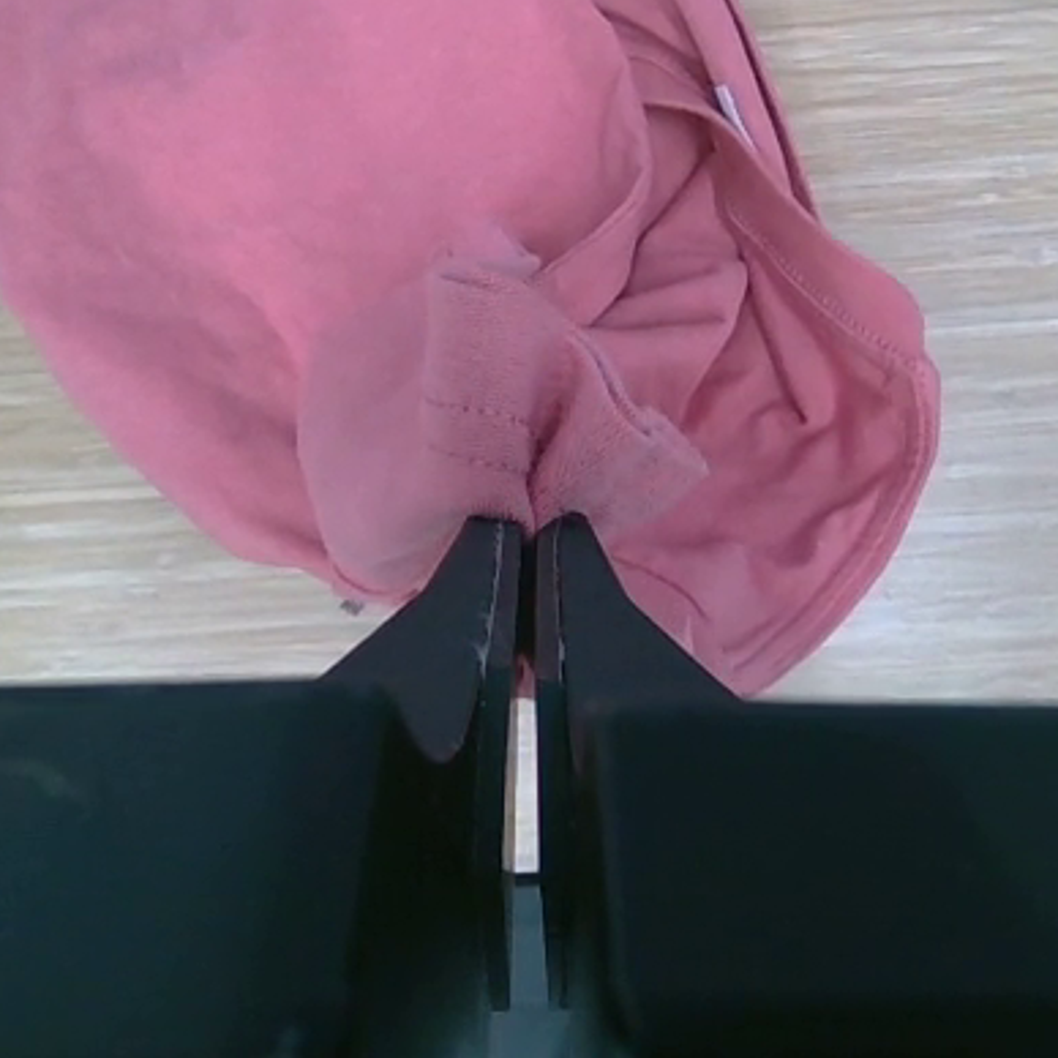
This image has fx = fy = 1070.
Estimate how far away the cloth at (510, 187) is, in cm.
33.4
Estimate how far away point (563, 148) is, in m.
0.330
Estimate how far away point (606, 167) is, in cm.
32.7
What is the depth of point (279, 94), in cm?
33.7
